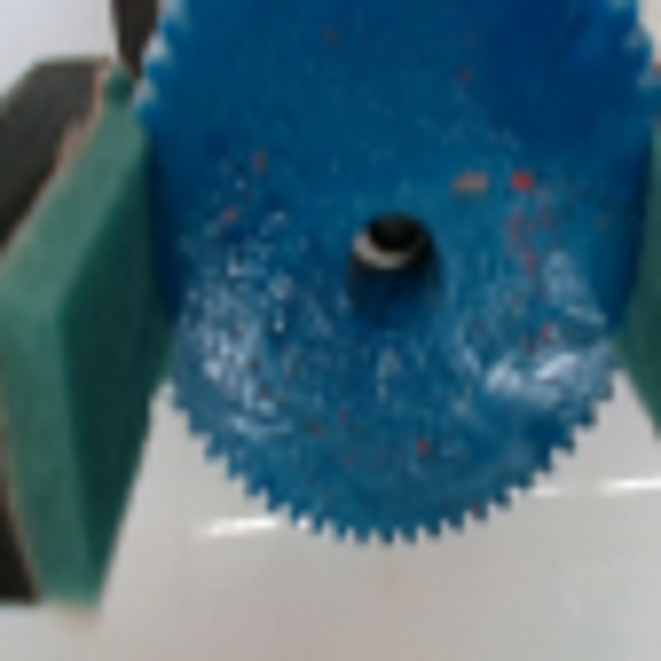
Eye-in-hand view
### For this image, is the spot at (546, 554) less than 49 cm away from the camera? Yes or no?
yes

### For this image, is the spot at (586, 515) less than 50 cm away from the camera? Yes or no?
yes

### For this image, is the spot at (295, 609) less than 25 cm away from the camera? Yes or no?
no

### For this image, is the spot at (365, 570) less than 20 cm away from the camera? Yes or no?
no

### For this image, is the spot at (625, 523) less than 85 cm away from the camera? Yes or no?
yes

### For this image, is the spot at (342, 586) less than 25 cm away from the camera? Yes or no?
no

